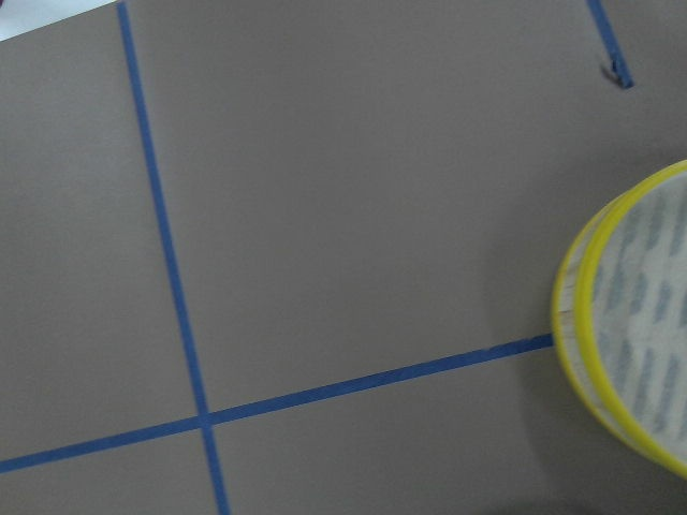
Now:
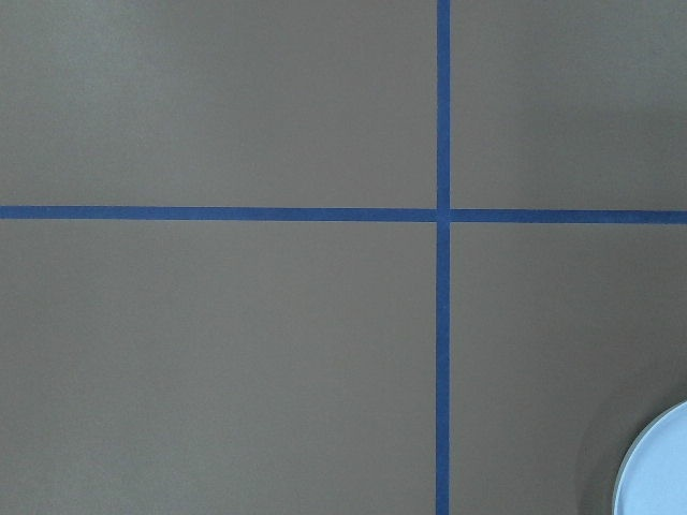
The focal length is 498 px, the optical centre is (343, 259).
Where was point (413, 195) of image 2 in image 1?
[171, 409]
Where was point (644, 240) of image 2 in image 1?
[381, 403]
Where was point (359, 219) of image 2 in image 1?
[130, 442]
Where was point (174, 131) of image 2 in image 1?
out of view
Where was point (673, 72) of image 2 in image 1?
[371, 239]
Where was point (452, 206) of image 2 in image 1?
[206, 411]
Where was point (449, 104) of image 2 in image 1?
[186, 319]
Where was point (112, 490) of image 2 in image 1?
out of view
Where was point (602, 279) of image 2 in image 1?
[352, 449]
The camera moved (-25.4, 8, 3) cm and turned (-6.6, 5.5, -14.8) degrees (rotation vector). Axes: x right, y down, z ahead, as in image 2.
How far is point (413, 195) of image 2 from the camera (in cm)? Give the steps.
Same point in image 1: (171, 409)
Lens distortion: small
Without the rotation = (171, 409) rotated by (6.6, -5.5, 14.8) degrees = (94, 298)
Disparity in x = 94 − 413 = -319 px
Pixels from centre = 94 − 343 = -249 px
Depth = (focal length × move right − pixels from centre × move ahead) ÷ disparity = (498 × (-25.4) − (-249) × 3) ÷ (-319) = (-12649.2 − (-747)) ÷ (-319) = -11902.2 ÷ (-319) = 37.3 cm
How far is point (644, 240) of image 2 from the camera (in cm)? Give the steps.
Same point in image 1: (381, 403)
Lens distortion: small
Without the rotation = (381, 403) rotated by (6.6, -5.5, 14.8) degrees = (303, 342)
Disparity in x = 303 − 644 = -341 px
Pixels from centre = 303 − 343 = -40 px
Depth = (focal length × move right − pixels from centre × move ahead) ÷ disparity = (498 × (-25.4) − (-40) × 3) ÷ (-341) = (-12649.2 − (-120)) ÷ (-341) = -12529.2 ÷ (-341) = 36.7 cm
